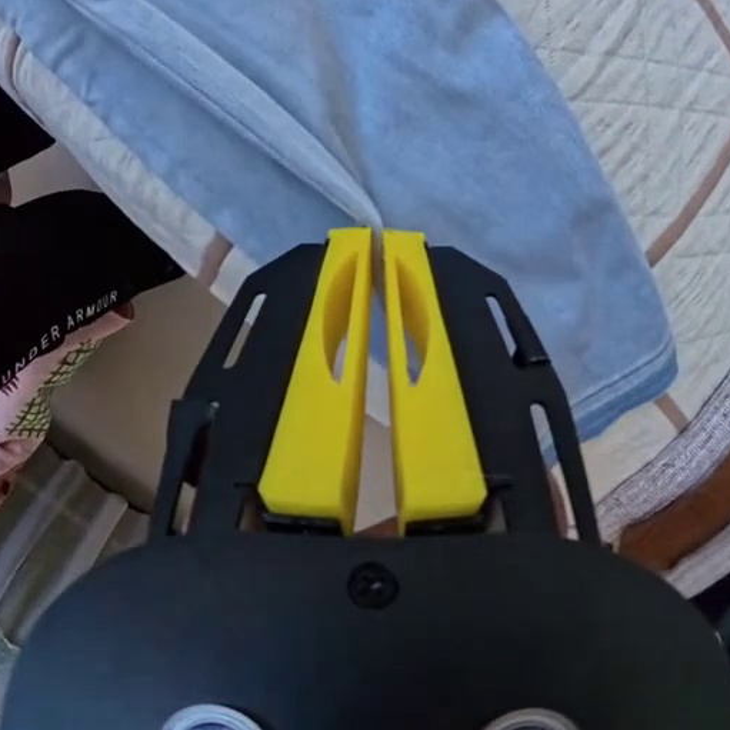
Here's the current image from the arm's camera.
measured depth of the spot at (x=636, y=106): 16 cm
closer to viewer the spot at (x=659, y=316) vs the spot at (x=192, y=112): the spot at (x=192, y=112)
the spot at (x=639, y=347) depth value: 22 cm
depth of the spot at (x=232, y=266): 22 cm
sensor-to-spot at (x=615, y=20) distance: 13 cm
